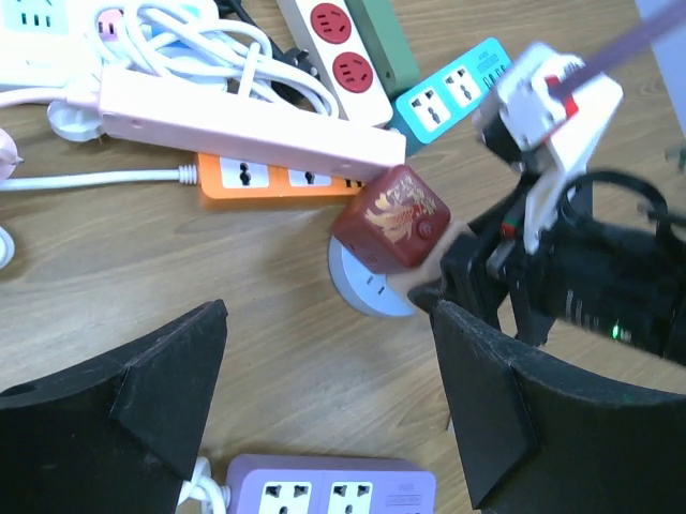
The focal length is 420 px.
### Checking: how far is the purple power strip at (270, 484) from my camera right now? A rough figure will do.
26 cm

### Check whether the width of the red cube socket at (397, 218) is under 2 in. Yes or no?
no

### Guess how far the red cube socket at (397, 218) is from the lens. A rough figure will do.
28 cm

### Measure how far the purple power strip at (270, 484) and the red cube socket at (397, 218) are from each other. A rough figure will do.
19 cm

